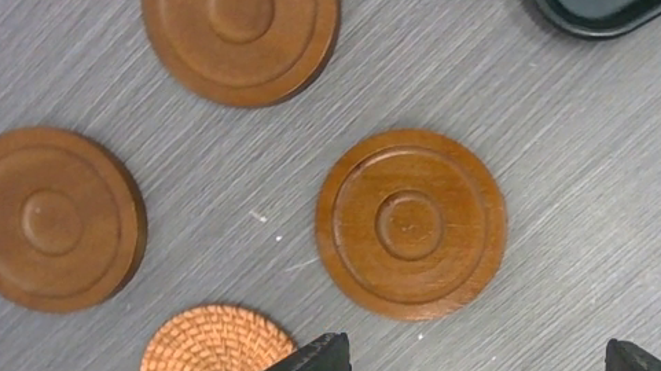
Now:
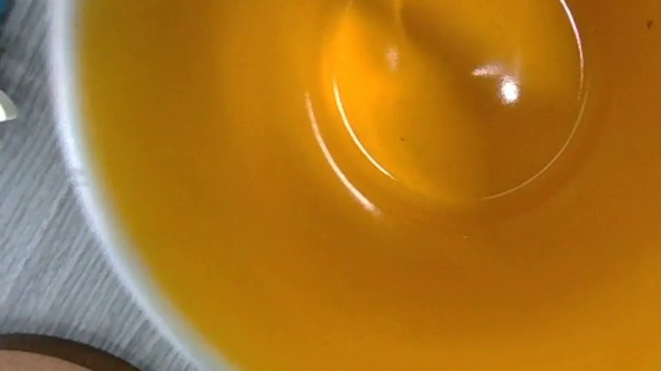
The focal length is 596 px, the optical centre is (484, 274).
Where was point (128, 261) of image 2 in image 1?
out of view
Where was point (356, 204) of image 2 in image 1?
out of view
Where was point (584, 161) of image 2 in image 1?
out of view
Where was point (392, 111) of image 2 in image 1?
out of view
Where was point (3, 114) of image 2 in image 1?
out of view
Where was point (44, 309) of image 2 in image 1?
out of view
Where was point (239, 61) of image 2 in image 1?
out of view
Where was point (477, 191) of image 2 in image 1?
out of view
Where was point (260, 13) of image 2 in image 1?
out of view
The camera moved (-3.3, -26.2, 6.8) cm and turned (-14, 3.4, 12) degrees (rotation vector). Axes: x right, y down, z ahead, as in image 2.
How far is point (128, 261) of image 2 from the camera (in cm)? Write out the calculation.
In image 1: out of view, so can't triangulate
Estimated depth ≈ 7.2 cm
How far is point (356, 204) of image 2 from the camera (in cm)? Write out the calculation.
In image 1: out of view, so can't triangulate
Estimated depth ≈ 13.0 cm
